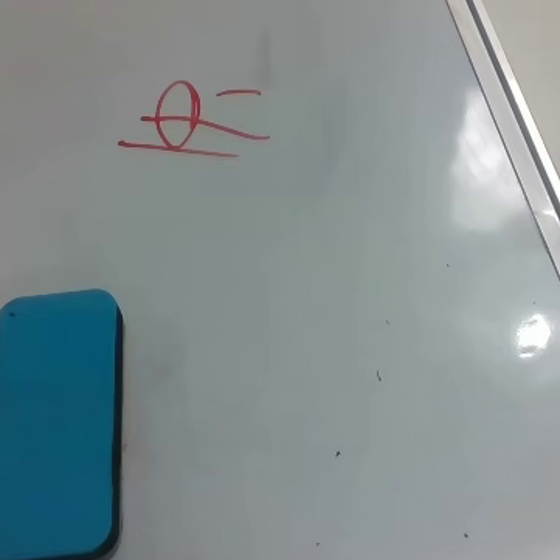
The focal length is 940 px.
The lateral move that lines the hand up with the notes is 1.7 inches left.
The eraser is located 10.8 inches from the end effector's fingertips.
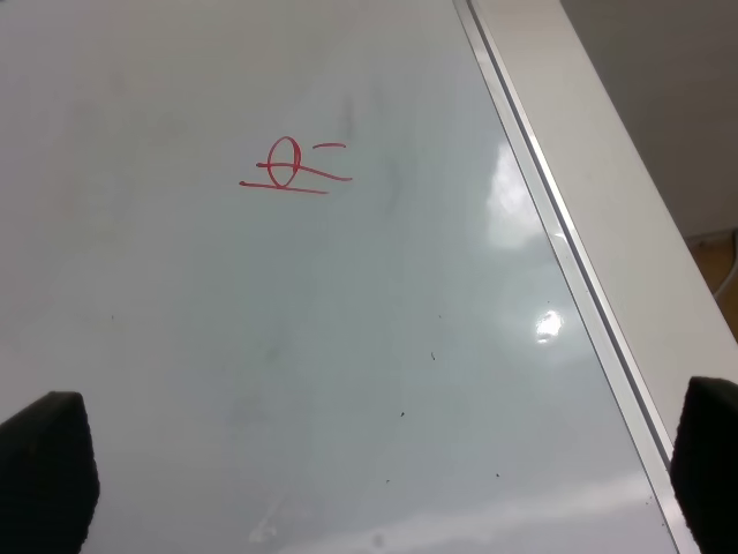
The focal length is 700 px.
The lateral move that lines the hand up with the notes at column 292, row 169 is 1.8 inches left.
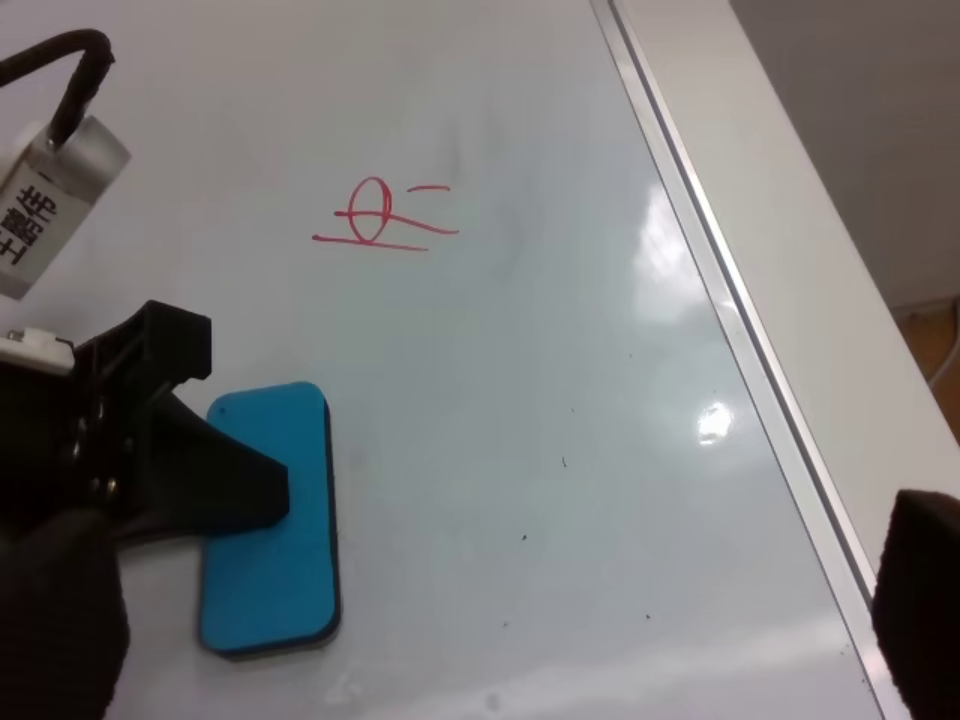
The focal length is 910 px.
The lateral move that lines the hand up with the notes at column 383, row 218 is 1.7 inches left.
